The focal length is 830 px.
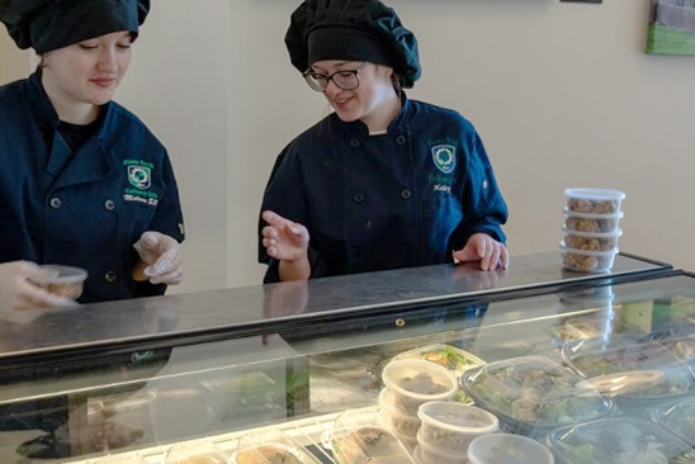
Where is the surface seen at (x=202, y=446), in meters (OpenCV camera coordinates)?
(-0.20, 0.30, 1.14)

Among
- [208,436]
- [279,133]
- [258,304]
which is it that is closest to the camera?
[208,436]

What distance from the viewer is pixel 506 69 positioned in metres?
3.30

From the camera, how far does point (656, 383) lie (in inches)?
53.1

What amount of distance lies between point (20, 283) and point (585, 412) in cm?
95

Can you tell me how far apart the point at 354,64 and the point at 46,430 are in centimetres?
115

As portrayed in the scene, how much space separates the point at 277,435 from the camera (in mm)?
1196

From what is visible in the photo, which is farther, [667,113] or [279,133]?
[667,113]

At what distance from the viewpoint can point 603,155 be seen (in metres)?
3.58

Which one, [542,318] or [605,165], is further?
[605,165]

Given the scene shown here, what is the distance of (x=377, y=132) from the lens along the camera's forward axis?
207cm

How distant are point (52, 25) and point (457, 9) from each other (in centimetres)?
183

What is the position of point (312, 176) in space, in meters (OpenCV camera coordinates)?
(-0.09, -0.14, 2.09)

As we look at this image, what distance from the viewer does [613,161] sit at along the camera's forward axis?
3609 mm

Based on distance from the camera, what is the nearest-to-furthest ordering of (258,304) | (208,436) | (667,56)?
(208,436), (258,304), (667,56)

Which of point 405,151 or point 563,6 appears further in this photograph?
point 563,6

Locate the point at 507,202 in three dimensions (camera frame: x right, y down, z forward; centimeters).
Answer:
(66, -12, 344)

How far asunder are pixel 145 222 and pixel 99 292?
19cm

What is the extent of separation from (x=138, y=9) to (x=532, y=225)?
2114 mm

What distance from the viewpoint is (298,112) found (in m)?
2.98

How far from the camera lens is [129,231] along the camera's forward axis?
186cm

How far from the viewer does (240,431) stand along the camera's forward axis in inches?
46.8

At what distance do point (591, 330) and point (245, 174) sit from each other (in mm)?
1716
